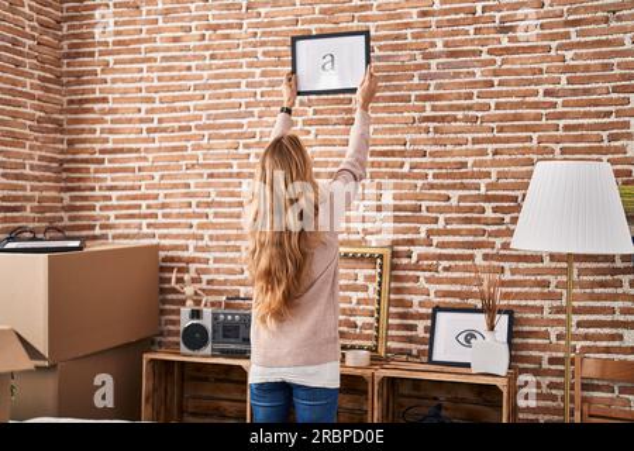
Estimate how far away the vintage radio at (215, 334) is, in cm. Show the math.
Edges: (179, 332), (250, 332)
True size ~ 35.7 cm
Apparent size = 250 - 179 = 71 px
Focal length ~ 720 px
Distance = focal length * true size / apparent size = 720 * 35.7 / 71 = 362.0 cm
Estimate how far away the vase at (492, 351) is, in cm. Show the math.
Edges: (493, 330), (493, 375)
True size ~ 19.8 cm
Apparent size = 375 - 330 = 45 px
Distance = focal length * true size / apparent size = 720 * 19.8 / 45 = 316.8 cm
